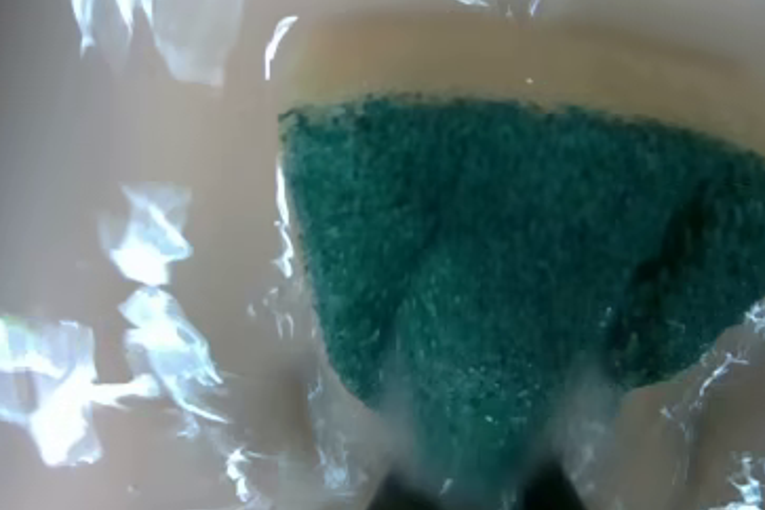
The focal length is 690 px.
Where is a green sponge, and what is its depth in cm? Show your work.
Position in the image: (534, 256)
Endpoints: (321, 323), (690, 57)
Apparent size = sqrt((690 - 321)**2 + (323 - 57)**2) = 455 px
Real size ~ 5.9 cm
Depth = focal length * real size / apparent size = 690 * 5.9 / 455 = 8.9 cm
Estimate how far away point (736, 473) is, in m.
0.10
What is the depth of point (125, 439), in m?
0.10
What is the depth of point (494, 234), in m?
0.09
